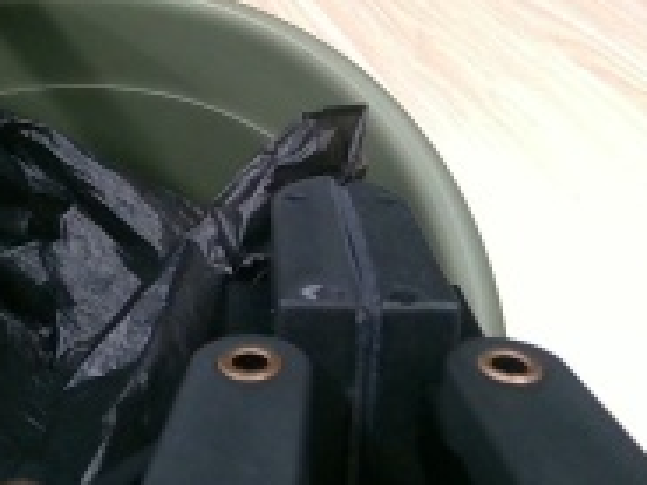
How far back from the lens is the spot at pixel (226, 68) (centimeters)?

19.0 cm

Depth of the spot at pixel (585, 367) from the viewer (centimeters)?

33.8 cm

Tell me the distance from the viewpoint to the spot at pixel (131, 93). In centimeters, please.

21.2 cm

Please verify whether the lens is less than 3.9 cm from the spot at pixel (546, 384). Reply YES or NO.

NO

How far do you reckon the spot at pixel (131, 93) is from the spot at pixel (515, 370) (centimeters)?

16.5 cm

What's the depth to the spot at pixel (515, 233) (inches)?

15.1 in

